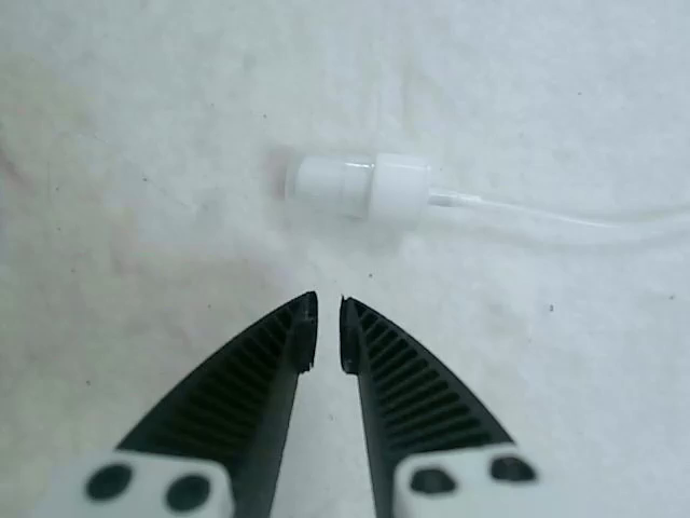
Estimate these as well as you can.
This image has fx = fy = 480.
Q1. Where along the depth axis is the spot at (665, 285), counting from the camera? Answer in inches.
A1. 6.8 inches

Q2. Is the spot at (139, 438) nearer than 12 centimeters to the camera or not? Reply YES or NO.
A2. YES

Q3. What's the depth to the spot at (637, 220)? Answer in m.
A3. 0.173 meters

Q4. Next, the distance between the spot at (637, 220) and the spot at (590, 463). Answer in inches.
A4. 3.4 inches

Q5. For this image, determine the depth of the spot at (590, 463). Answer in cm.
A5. 16.7 centimeters

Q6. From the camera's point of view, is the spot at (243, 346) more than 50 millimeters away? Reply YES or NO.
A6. YES

